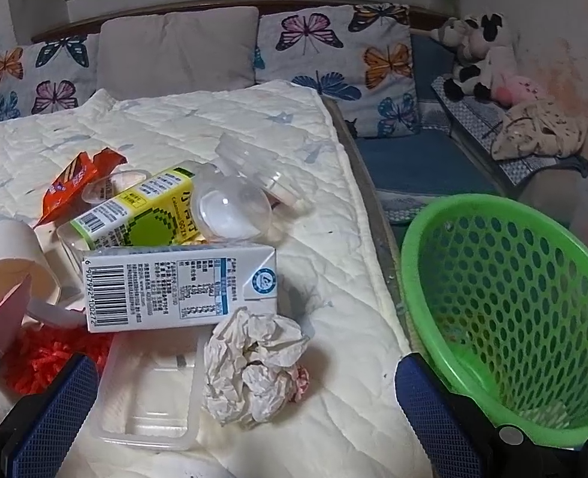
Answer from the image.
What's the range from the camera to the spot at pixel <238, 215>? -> 27.2cm
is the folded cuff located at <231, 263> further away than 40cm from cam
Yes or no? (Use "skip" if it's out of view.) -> skip
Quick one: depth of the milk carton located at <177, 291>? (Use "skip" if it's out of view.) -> 18.7cm
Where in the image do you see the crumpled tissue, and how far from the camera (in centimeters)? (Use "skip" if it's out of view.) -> <255, 369>, 17.8cm
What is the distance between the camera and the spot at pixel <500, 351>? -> 43.4cm
